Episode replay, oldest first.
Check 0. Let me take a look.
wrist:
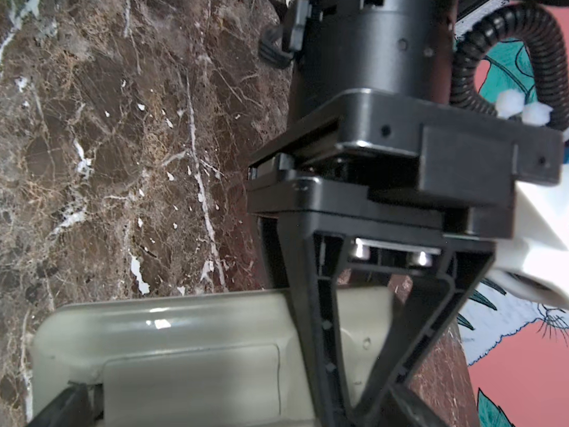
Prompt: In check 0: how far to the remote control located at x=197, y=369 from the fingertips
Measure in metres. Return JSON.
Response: {"answer_m": 0.019}

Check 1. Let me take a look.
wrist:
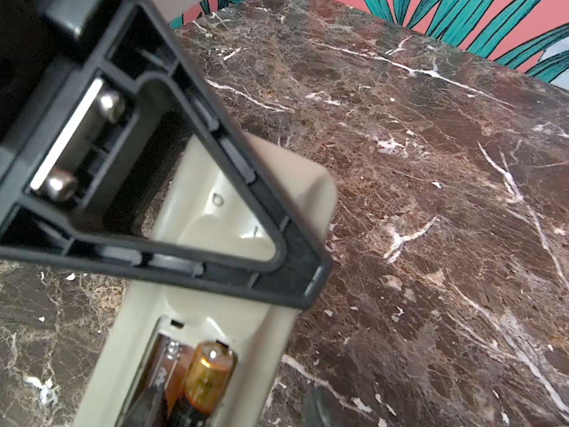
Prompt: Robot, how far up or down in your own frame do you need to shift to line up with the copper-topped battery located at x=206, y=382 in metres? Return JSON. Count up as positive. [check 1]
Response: {"up_m": 0.010}

